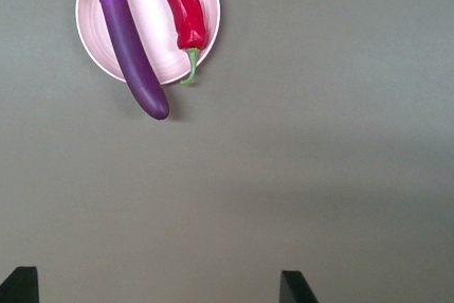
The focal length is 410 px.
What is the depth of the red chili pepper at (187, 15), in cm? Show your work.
Real span ≈ 3.9 cm
Edge pixels: (174, 19), (202, 12)
Apparent span = √((202 - 174)² + (19 - 12)²) = 29 px
Depth = focal length · real span / apparent span = 410 · 3.9 / 29 = 55.1 cm
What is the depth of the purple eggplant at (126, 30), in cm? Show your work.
Real span ≈ 3.6 cm
Edge pixels: (110, 36), (136, 27)
Apparent span = √((136 - 110)² + (36 - 27)²) = 28 px
Depth = focal length · real span / apparent span = 410 · 3.6 / 28 = 52.7 cm
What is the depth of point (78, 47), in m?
0.59
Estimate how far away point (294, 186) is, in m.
0.61
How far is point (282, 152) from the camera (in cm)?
60.3
